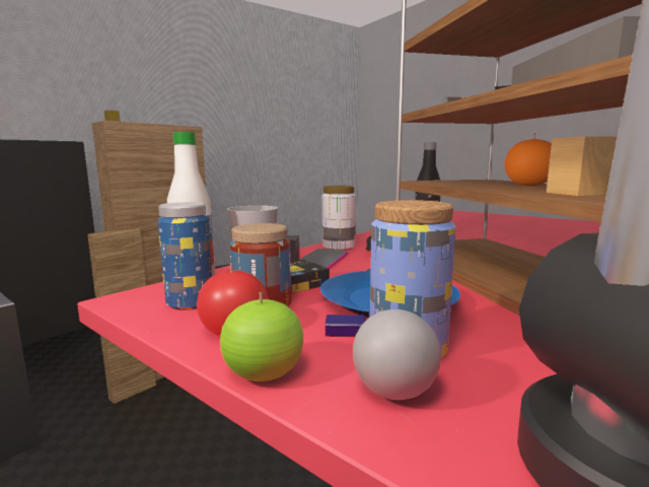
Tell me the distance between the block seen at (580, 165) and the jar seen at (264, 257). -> ~39.6 cm
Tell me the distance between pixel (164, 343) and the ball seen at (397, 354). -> ~26.5 cm
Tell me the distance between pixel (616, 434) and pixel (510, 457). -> ~6.9 cm
